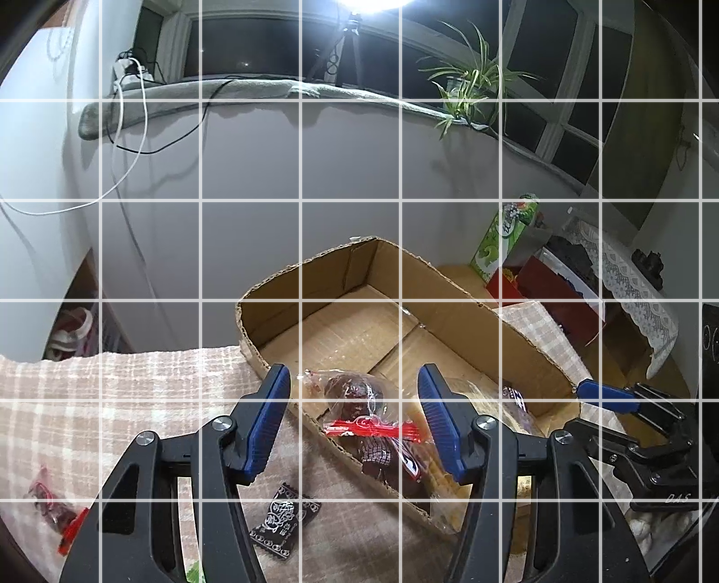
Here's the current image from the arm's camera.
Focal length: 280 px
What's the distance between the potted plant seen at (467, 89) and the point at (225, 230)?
57.9 centimeters
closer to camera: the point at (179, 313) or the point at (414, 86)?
The point at (414, 86)
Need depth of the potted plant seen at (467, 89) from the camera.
39.7 centimeters
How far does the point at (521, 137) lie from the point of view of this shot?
136.4 centimeters
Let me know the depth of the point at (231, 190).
47.2 centimeters
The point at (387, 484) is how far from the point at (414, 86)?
66.8 centimeters
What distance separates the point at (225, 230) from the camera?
52.6 centimeters
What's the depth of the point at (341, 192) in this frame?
55.6 centimeters
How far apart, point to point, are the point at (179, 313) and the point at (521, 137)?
206.7 centimeters
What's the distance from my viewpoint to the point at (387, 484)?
11.1 centimeters
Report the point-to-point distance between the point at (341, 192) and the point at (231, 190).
22.8 centimeters
